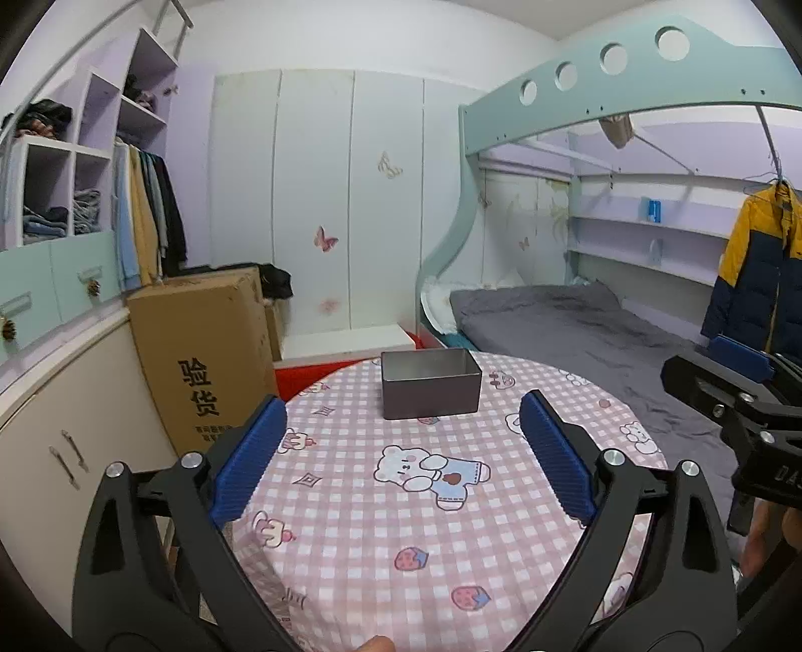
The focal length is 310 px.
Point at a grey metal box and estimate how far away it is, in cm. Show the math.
Pixel: (430, 383)
Opposite edges: (381, 386), (481, 380)
Size in pixels = √((481 − 381)² + (386 − 380)²) = 100 px
Actual size ≈ 14.0 cm
Distance = focal length × actual size / size in pixels = 310 × 14.0 / 100 = 43.4 cm
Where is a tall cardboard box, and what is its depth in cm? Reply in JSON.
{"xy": [205, 351], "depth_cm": 82.0}
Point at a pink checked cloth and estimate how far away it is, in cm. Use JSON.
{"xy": [430, 507], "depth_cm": 27.3}
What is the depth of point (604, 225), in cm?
164.6
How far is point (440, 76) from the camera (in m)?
1.44
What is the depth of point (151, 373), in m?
0.78
